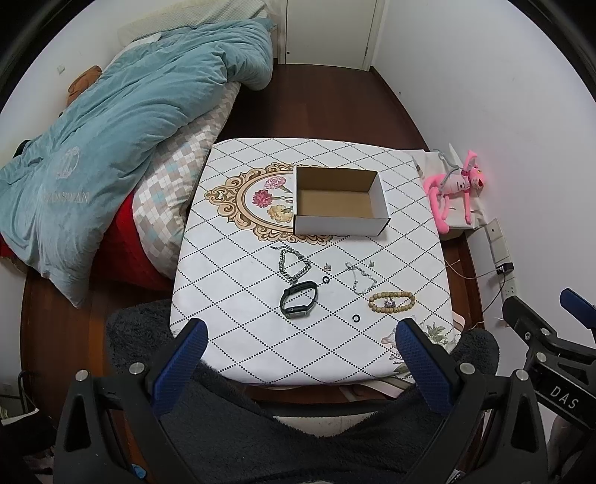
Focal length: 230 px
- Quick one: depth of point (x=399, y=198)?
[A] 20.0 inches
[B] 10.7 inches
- A
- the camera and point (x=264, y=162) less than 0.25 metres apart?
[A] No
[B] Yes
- A
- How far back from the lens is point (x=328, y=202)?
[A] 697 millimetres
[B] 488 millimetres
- B
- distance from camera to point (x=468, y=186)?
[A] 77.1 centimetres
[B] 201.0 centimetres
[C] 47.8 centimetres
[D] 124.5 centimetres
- A
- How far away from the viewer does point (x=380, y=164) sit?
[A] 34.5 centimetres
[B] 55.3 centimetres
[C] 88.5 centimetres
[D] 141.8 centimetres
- B
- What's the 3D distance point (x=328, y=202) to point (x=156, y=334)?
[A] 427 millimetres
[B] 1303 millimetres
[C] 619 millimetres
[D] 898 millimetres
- A
